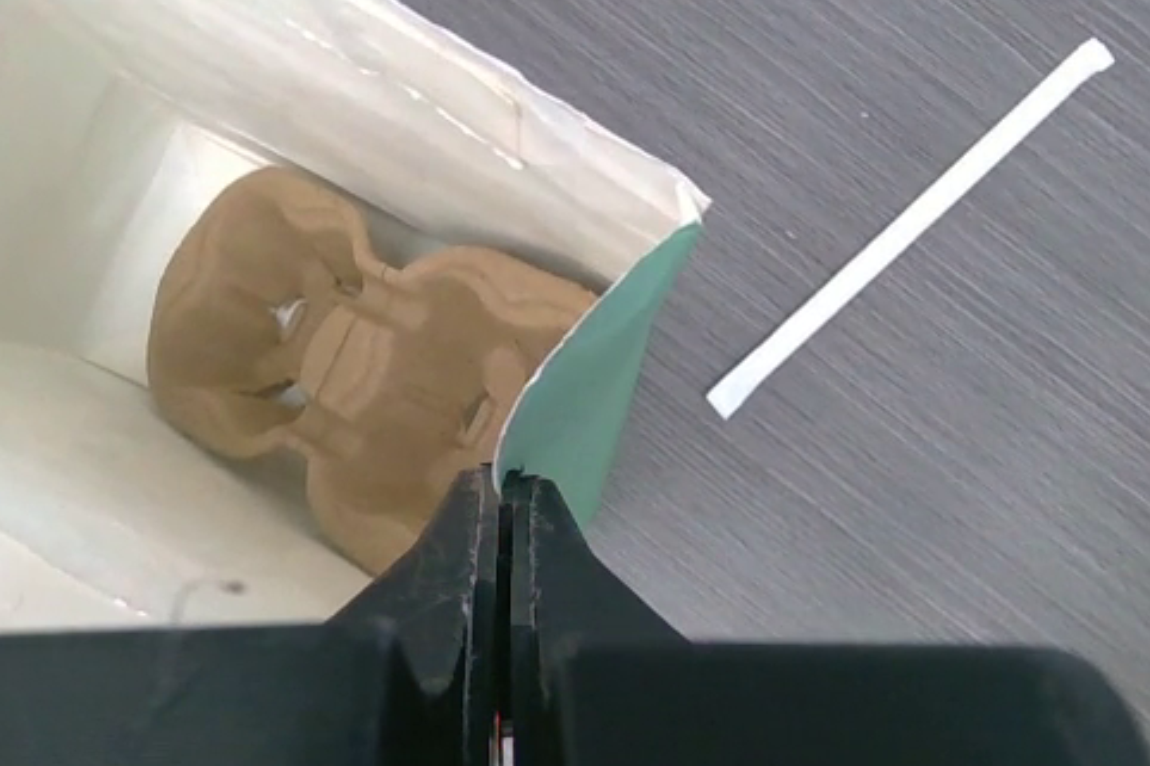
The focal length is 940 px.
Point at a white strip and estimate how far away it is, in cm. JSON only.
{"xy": [1089, 58], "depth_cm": 41.0}
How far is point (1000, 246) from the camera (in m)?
0.40
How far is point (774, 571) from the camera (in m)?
0.39
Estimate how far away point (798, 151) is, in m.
0.41
